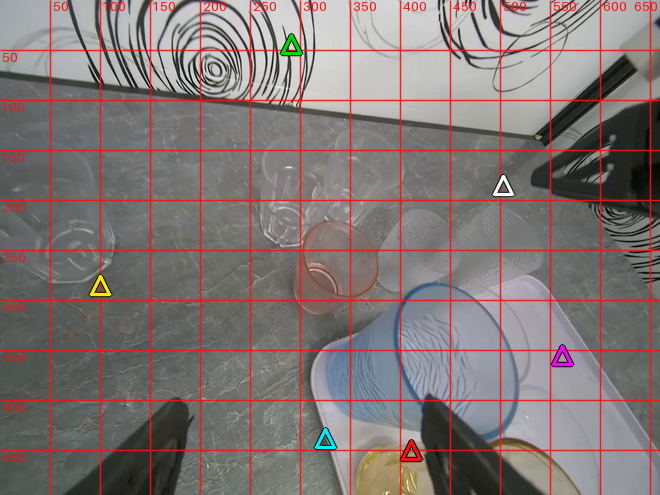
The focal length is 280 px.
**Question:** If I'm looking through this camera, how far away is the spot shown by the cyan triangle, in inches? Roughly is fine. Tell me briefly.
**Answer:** Maybe 10 inches.

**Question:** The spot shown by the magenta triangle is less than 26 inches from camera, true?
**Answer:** yes

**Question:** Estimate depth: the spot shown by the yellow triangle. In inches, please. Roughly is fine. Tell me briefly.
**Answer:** About 10 inches from the camera.

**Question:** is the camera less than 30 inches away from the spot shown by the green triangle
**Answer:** yes

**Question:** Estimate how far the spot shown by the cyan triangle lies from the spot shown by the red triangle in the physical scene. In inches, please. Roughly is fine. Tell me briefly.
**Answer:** I'd say 3 inches.

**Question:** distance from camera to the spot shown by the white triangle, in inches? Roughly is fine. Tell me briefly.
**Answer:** The camera is 22 inches from the spot shown by the white triangle.

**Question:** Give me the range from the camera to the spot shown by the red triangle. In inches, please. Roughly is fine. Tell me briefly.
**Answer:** I'd say 10 inches.

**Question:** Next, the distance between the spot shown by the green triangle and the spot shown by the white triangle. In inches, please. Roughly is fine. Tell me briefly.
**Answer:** ~17 inches

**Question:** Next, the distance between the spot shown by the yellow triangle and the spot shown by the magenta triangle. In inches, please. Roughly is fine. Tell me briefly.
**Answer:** About 22 inches.

